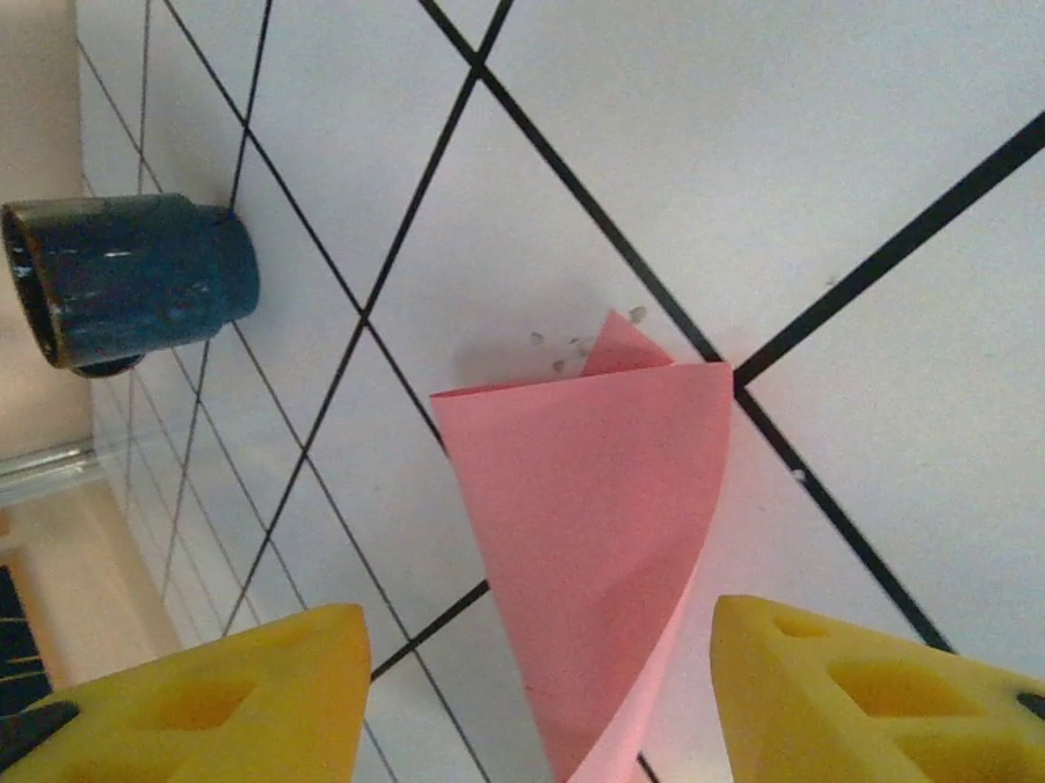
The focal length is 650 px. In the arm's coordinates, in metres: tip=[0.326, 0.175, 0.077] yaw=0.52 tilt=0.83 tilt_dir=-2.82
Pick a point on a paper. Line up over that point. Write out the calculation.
Paper: at (590, 473)
Spot straight below the gripper: (760, 490)
Error right in the image ≈ -0.041 m
Error up in the image ≈ -0.008 m (measured in the arm's xy plane; from this camera angle, the point appears above the landing spot)
Image right, in the arm's axes = (cos(yaw), sin(yaw)) = (cos(0.52), sin(0.52)) = (0.868, 0.497)
Image up, in the arm's axes = (-sin(yaw), cos(yaw)) = (-0.497, 0.868)
Move = error right × image right + error up × image up = -0.041 × (0.868, 0.497) + (-0.008) × (-0.497, 0.868) = (-0.032, -0.027) m
Goal = tip + move = (0.326, 0.175) + (-0.032, -0.027) = (0.294, 0.148) m
Distance to move = √((-0.032)² + (-0.027)²) = 0.042 m
Lined up to begin with (within 0.02 m)? 0.042 ≥ 0.02, so no
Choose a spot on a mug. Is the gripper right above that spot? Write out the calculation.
Mug: at (124, 278)
Spot straight below the gripper: (760, 490)
Error right in the image ≈ -0.224 m
Error up in the image ≈ 0.033 m
Image right, in the arm's axes = (cos(yaw), sin(yaw)) = (cos(0.52), sin(0.52)) = (0.868, 0.497)
Image up, in the arm's axes = (-sin(yaw), cos(yaw)) = (-0.497, 0.868)
Move = error right × image right + error up × image up = -0.224 × (0.868, 0.497) + 0.033 × (-0.497, 0.868) = (-0.211, -0.083) m
Goal = tip + move = (0.326, 0.175) + (-0.211, -0.083) = (0.115, 0.092) m
Distance to move = √((-0.211)² + (-0.083)²) = 0.227 m
Lined up (within 0.02 m)? 0.227 ≥ 0.02, so no
